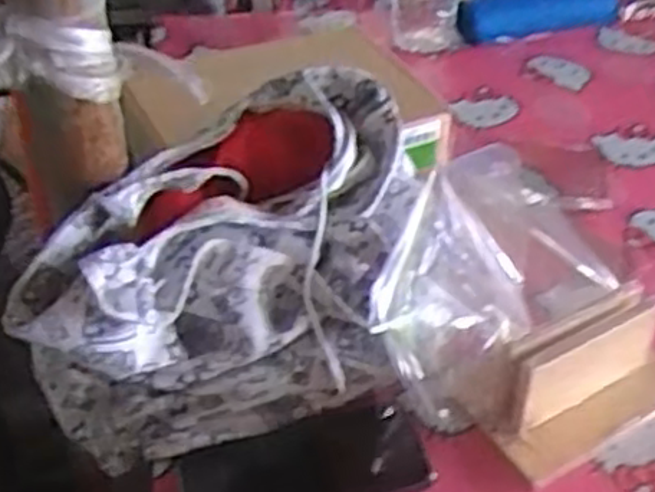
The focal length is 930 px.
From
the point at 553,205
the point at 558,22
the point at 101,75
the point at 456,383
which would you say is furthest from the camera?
the point at 558,22

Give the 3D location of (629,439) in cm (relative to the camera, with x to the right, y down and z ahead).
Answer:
(21.7, 13.9, 64.8)

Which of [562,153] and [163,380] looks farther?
[562,153]

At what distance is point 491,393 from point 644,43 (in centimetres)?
65.1

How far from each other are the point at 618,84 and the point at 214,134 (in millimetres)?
550

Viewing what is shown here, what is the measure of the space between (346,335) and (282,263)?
2.81 inches

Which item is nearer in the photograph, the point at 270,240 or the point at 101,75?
the point at 101,75

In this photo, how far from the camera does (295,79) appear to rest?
2.236 ft

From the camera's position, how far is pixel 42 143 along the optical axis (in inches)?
25.49

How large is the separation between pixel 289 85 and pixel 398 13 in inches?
17.47

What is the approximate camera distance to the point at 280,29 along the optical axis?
108.5 cm

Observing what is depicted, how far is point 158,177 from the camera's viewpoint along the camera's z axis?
2.110 feet

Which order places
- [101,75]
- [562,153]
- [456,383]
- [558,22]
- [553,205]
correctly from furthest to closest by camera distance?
1. [558,22]
2. [562,153]
3. [553,205]
4. [456,383]
5. [101,75]

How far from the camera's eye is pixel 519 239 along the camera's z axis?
0.779m

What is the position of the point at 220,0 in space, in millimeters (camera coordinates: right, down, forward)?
(-132, -305, 1173)

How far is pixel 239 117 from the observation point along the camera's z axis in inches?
28.41

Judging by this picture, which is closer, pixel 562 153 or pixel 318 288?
pixel 318 288

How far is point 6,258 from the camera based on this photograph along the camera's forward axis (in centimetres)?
95.9

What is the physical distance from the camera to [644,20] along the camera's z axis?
1.165 metres

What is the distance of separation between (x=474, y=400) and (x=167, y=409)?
216 millimetres

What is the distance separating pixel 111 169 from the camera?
65.1cm

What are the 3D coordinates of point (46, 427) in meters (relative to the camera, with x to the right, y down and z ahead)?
(-0.428, 0.278, 1.453)

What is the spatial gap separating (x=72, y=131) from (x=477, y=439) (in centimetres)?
34.5
